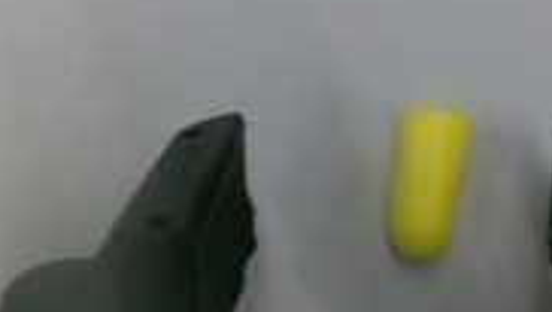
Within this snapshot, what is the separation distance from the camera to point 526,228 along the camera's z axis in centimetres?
11.1

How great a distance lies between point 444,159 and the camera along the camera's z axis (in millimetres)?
106

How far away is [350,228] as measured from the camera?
11.8cm

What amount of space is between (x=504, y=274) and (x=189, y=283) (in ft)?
0.21

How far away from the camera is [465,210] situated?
0.11m

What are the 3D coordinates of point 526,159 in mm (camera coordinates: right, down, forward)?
(44, 1, 113)

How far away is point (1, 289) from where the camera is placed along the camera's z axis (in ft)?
0.43

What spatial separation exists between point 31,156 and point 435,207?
0.259ft

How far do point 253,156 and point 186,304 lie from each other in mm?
57

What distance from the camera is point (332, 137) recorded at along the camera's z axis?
12.2 centimetres

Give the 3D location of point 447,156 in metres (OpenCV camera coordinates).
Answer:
(0.028, 0.000, 0.105)

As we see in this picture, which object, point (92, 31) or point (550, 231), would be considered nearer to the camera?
point (550, 231)

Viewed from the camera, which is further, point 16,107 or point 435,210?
point 16,107

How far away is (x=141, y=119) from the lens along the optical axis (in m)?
0.13

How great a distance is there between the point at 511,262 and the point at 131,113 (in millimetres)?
76

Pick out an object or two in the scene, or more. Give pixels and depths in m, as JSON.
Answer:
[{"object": "yellow foam plug", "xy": [432, 180], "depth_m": 0.106}]

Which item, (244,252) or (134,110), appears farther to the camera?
(134,110)

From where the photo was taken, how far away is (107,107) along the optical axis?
0.13 m
